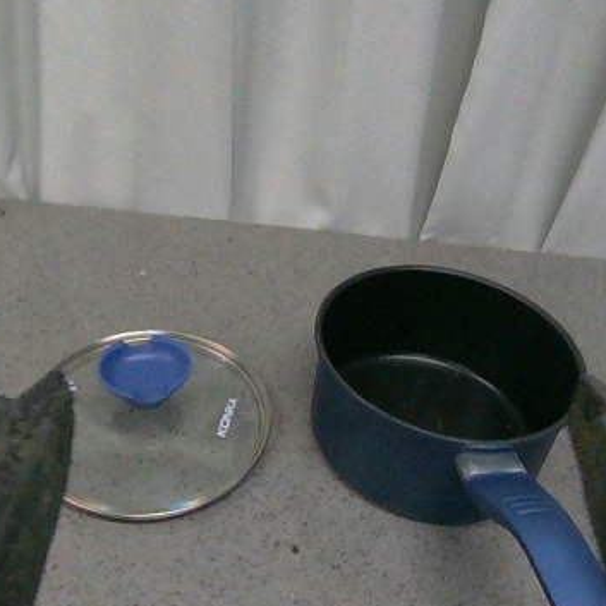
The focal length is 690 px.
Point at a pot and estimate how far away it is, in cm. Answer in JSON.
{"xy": [445, 385], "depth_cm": 52.4}
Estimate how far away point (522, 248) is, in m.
0.720
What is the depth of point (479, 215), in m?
0.694
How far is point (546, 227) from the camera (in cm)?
70.5
